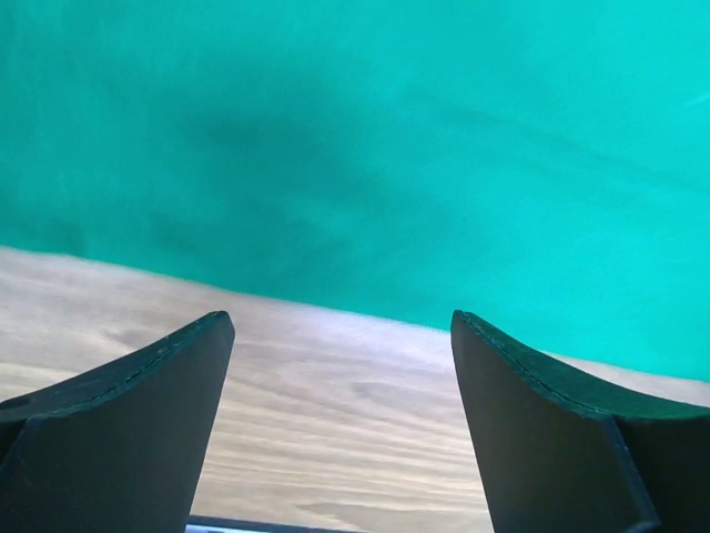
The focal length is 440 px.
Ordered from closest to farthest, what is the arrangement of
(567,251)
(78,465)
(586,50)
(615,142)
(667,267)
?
(78,465) < (586,50) < (615,142) < (567,251) < (667,267)

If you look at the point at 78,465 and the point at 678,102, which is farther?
the point at 678,102

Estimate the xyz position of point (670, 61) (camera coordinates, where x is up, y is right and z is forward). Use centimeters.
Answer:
(10.0, 14.8, 20.3)

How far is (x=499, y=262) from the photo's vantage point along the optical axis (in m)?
0.227

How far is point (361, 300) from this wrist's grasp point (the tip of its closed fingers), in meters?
0.069

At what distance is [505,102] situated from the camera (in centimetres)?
19.2

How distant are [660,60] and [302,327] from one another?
0.213 meters

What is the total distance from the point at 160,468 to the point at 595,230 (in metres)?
0.229

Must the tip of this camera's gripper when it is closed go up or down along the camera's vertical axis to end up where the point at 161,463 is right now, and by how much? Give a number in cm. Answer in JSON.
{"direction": "down", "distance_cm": 2.8}

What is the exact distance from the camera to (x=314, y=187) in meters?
0.188

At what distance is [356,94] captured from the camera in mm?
177

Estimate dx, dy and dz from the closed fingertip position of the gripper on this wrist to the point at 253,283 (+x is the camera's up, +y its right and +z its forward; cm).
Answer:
(1.1, -4.2, 5.1)

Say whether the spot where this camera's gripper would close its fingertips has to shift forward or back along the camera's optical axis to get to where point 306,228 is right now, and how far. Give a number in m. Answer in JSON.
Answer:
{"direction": "forward", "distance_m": 0.045}

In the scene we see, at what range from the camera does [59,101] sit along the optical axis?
15.4 centimetres

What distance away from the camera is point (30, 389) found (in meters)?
0.195

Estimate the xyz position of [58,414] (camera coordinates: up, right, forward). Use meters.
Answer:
(-0.022, -0.046, 0.066)

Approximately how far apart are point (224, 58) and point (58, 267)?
10.8cm

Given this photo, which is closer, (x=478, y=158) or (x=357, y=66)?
(x=357, y=66)

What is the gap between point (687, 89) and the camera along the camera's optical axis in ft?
0.693

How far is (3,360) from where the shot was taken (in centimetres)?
18.7

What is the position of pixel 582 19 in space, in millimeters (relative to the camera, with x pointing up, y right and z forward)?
(109, 97, 185)

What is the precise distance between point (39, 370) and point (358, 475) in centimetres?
18.1

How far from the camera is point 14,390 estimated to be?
0.193 meters

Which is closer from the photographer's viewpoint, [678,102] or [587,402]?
[587,402]

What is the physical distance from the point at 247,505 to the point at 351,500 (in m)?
0.064

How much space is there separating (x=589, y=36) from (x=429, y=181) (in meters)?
0.094

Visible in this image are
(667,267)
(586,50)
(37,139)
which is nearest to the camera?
(37,139)
